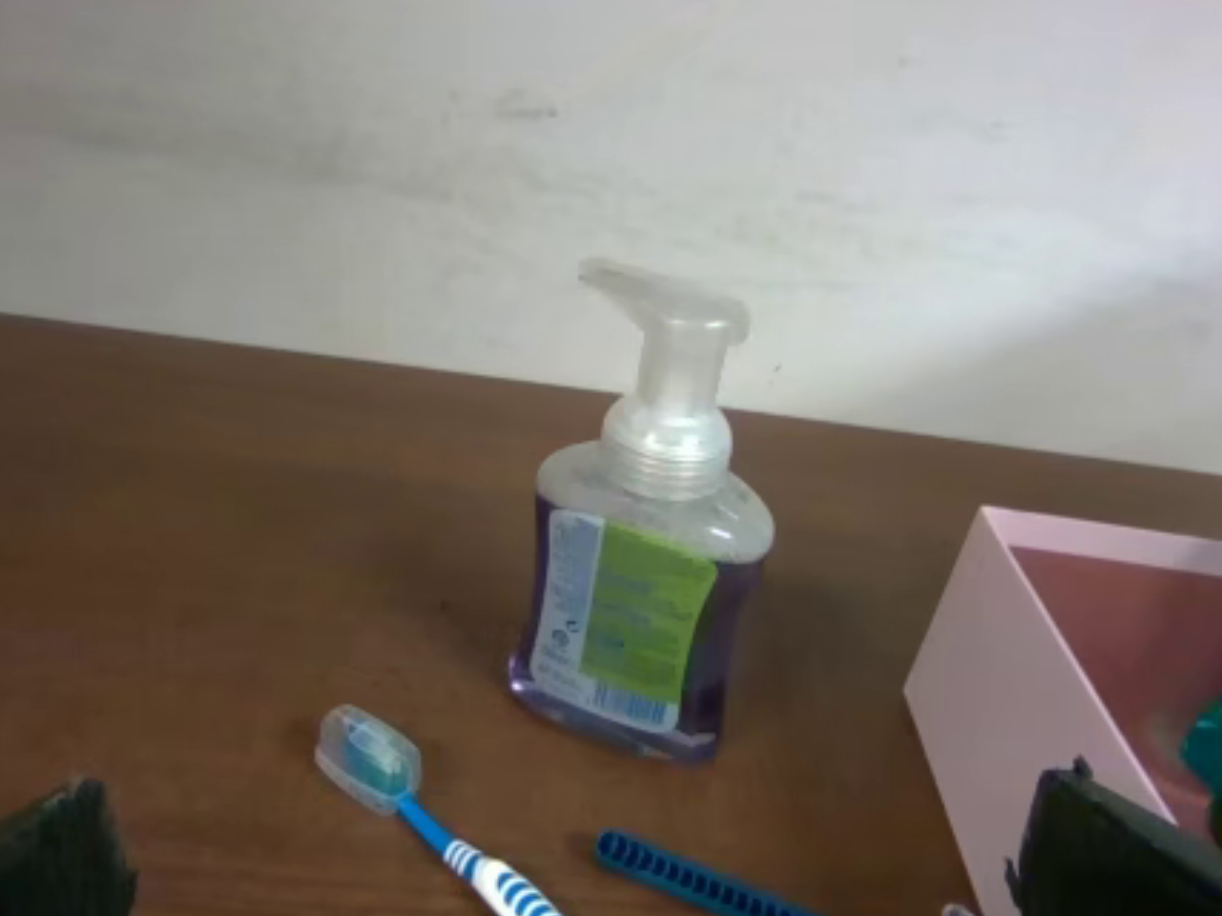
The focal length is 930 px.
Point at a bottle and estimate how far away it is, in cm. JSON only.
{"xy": [651, 522], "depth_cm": 30.1}
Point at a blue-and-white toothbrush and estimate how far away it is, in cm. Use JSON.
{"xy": [364, 751], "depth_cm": 30.8}
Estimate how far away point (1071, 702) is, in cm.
27.0
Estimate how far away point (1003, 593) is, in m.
0.323
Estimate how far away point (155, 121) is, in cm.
56.2
